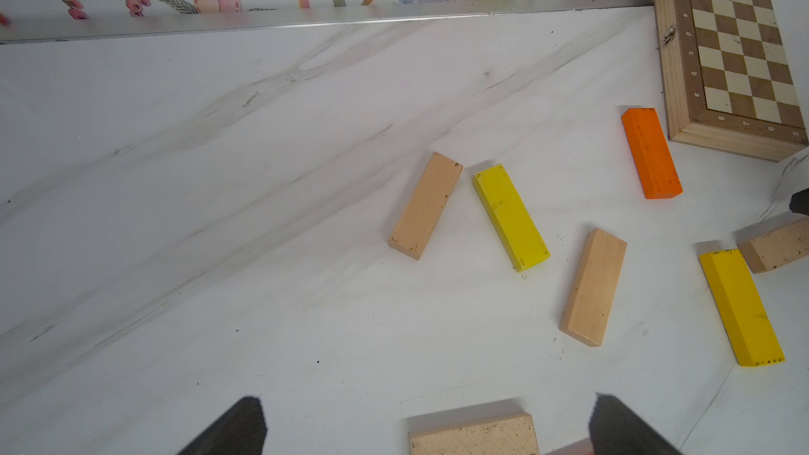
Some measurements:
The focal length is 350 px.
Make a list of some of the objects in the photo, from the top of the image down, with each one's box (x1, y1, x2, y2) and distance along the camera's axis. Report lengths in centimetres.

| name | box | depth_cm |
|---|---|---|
| orange block | [622, 108, 683, 199] | 32.2 |
| wooden block | [389, 152, 463, 260] | 28.4 |
| yellow block | [473, 164, 550, 272] | 28.9 |
| wooden block | [560, 229, 627, 347] | 27.1 |
| yellow block | [700, 249, 785, 366] | 27.7 |

